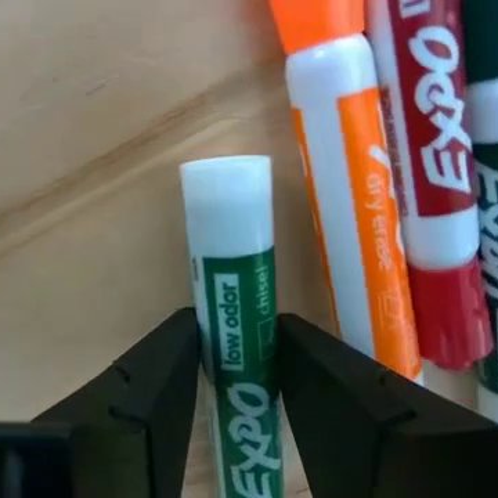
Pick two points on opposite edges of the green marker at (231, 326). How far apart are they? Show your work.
True span ≈ 1.6 cm
Edge pixels: (200, 328), (276, 325)
Span in pixels = √((276 − 200)² + (328 − 325)²) = 76 px
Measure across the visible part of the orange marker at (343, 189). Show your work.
True span ≈ 1.5 cm
Edge pixels: (315, 195), (392, 181)
Span in pixels = √((392 − 315)² + (195 − 181)²) = 78 px
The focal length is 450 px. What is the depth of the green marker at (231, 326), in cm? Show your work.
Distance from the camera = focal length × true span ÷ span in pixels = 450 × 1.6 ÷ 76 = 9.5 cm
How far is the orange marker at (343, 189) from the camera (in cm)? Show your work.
Distance from the camera = focal length × true span ÷ span in pixels = 450 × 1.5 ÷ 78 = 8.7 cm
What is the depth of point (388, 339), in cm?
9.2
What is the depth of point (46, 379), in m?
0.100
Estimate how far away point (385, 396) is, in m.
0.066
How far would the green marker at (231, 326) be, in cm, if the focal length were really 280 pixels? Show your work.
Distance from the camera = focal length × true span ÷ span in pixels = 280 × 1.6 ÷ 76 = 5.9 cm
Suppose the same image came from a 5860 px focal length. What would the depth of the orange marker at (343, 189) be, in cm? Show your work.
Distance from the camera = focal length × true span ÷ span in pixels = 5860 × 1.5 ÷ 78 = 112.7 cm
